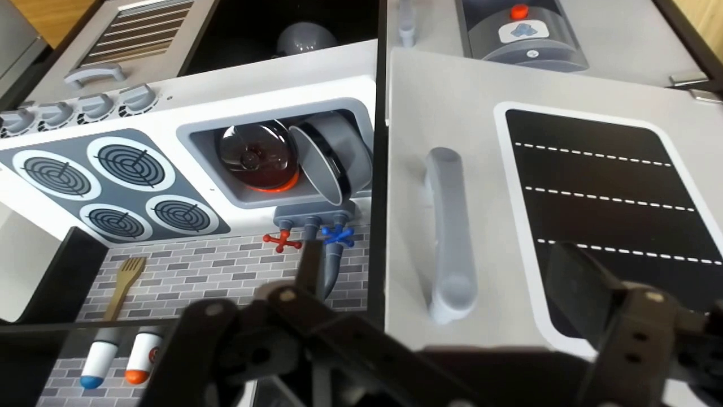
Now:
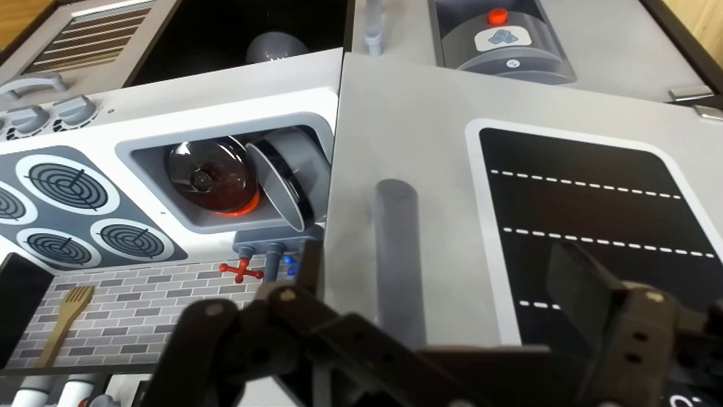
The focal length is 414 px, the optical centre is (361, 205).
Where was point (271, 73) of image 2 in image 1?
[314, 62]
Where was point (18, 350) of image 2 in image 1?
[83, 313]
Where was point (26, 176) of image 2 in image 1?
[95, 156]
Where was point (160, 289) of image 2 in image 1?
[206, 259]
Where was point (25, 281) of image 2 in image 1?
[84, 252]
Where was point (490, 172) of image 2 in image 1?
[514, 144]
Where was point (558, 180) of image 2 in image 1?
[569, 150]
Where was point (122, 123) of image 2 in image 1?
[181, 109]
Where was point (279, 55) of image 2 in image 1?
[308, 44]
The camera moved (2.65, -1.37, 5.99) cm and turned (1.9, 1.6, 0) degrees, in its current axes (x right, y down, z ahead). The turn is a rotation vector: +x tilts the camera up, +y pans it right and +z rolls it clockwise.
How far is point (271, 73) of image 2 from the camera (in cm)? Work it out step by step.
In image 1: (314, 62)
Lens distortion: small
With the camera's turn undone = (314, 62) rotated by (-1.9, -1.6, 0) degrees = (303, 77)
Disparity in x = 303 - 271 = 32 px
Pixels from centre = 303 - 361 = -58 px
Depth = (focal length · move right - pixels from centre · move ahead) / disparity = (414 · 2.65 - (-58) · 5.99) / 32 = (1097.1 - (-347.42)) / 32 = 1444.52 / 32 = 45.1 cm
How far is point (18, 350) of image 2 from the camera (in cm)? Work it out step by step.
In image 1: (83, 313)
Lens distortion: small
With the camera's turn undone = (83, 313) rotated by (-1.9, -1.6, 0) degrees = (63, 330)
Disparity in x = 63 - 18 = 45 px
Pixels from centre = 63 - 361 = -298 px
Depth = (focal length · move right - pixels from centre · move ahead) / disparity = (414 · 2.65 - (-298) · 5.99) / 45 = (1097.1 - (-1785.02)) / 45 = 2882.12 / 45 = 64.0 cm
